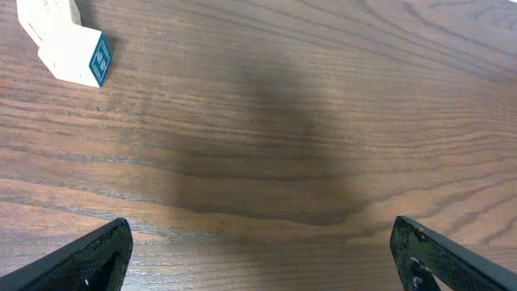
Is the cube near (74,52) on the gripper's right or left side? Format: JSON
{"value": "left"}
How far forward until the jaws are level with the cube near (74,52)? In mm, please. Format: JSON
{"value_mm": 109}
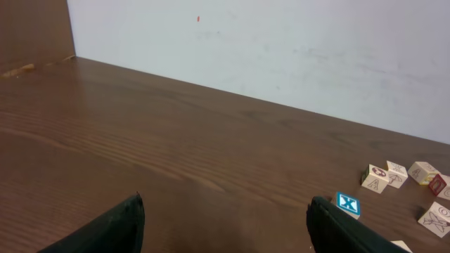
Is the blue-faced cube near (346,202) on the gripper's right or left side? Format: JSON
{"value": "right"}
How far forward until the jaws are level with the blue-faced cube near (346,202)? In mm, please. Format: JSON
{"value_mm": 155}
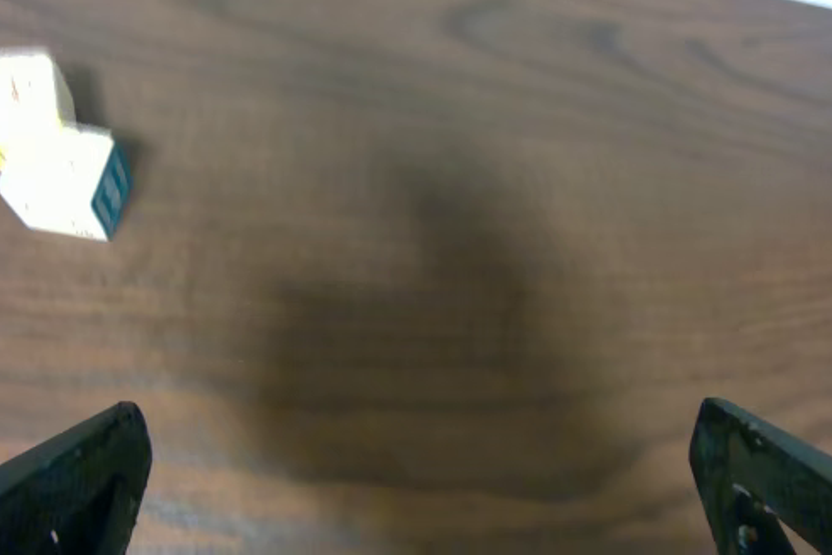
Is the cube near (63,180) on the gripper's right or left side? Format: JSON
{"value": "left"}
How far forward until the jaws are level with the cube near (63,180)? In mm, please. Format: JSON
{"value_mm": 113}
